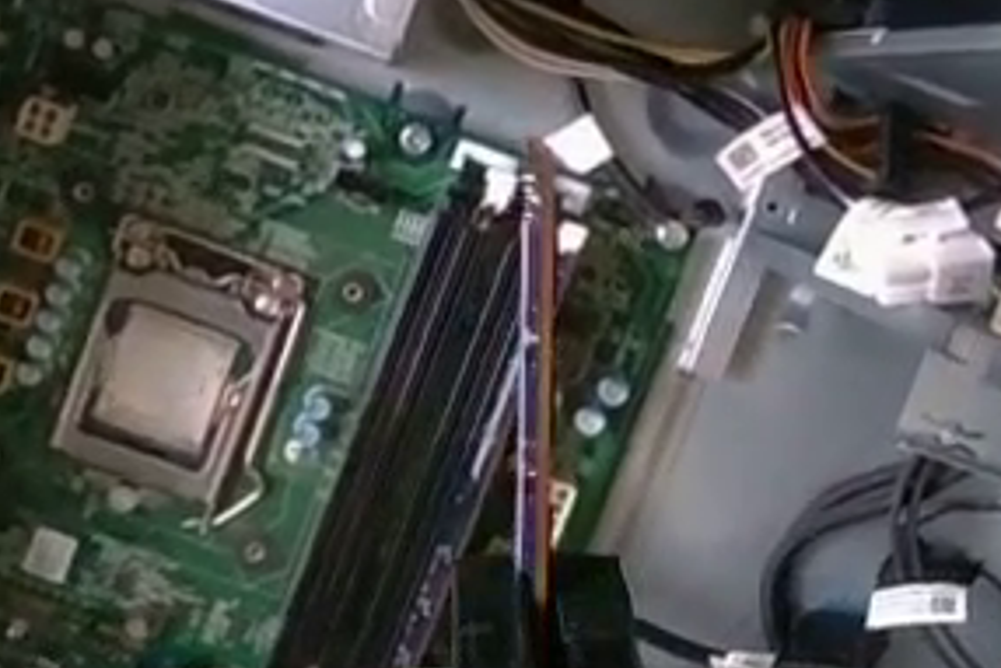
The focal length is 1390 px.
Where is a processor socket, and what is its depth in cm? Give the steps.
Location: (194, 334)
Edges: (139, 484), (219, 246)
Apparent size = √((219 − 139)² + (484 − 246)²) = 251 px
Real size ≈ 6.7 cm
Distance = focal length × real size ÷ apparent size = 1390 × 6.7 ÷ 251 = 37.1 cm
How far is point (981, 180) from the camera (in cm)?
36.8
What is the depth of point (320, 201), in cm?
36.4
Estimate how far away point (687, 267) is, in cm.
37.7
